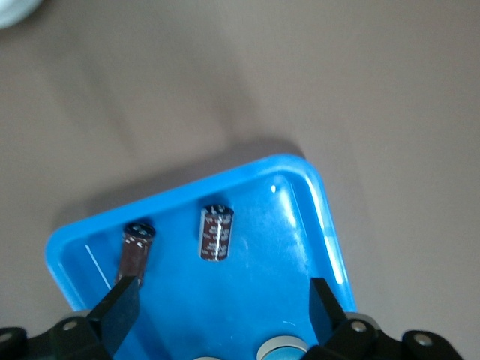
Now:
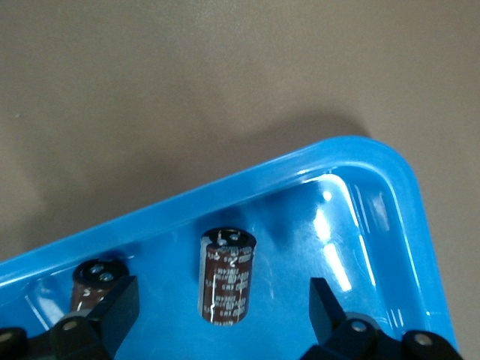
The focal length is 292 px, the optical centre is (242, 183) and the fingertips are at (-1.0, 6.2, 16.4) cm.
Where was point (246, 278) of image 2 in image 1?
[227, 234]
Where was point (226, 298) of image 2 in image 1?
[215, 244]
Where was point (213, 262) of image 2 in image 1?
[209, 223]
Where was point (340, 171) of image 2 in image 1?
[284, 173]
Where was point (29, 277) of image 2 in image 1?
[90, 233]
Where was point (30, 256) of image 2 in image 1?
[90, 220]
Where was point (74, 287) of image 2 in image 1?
[125, 236]
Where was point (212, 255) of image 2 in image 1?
[208, 219]
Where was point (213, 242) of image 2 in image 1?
[208, 212]
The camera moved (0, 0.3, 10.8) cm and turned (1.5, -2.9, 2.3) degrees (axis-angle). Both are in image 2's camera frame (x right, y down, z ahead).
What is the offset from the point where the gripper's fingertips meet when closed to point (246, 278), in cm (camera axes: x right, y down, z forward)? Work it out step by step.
Match in image 1: (227, 234)
Lens distortion: small
Corrected for the turn = (227, 234) rotated by (-1.5, 2.9, -2.3) degrees = (244, 242)
Parallax in y = 242 − 278 = -36 px
Pixels from centre = 242 − 183 = 59 px
Depth = (focal length × move down − pixels from centre × move ahead) / parallax = (292 × 0.3 − 59 × 10.8) / (-36) = (87.6 − 637.2) / (-36) = -549.6 / (-36) = 15.3 cm
Right of the camera = (x − centre x) × depth / focal length = (246 − 242) × 15.3 / 292 = 0.2 cm
Down from the camera = (y − centre y) × depth / focal length = (278 − 183) × 15.3 / 292 = 5.0 cm
Offset = (right, down, depth) − fingertips = (0.2, 5.0, 15.3) − (-1.0, 6.2, 16.4) = (1.2, -1.2, -1.1) cm
Between the fingers? maybe
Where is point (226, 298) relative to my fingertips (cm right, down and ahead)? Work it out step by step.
Match in image 1: (215, 244)
Lens distortion: small
Corrected for the turn = (215, 244) rotated by (-1.5, 2.9, -2.3) degrees = (232, 253)
Parallax in y = 253 − 298 = -45 px
Pixels from centre = 253 − 183 = 70 px
Depth = (focal length × move down − pixels from centre × move ahead) / parallax = (292 × 0.3 − 70 × 10.8) / (-45) = (87.6 − 756) / (-45) = -668.4 / (-45) = 14.9 cm
Right of the camera = (x − centre x) × depth / focal length = (226 − 242) × 14.9 / 292 = -0.8 cm
Down from the camera = (y − centre y) × depth / focal length = (298 − 183) × 14.9 / 292 = 5.9 cm
Offset = (right, down, depth) − fingertips = (-0.8, 5.9, 14.9) − (-1.0, 6.2, 16.4) = (0.2, -0.3, -1.5) cm
Between the fingers? yes
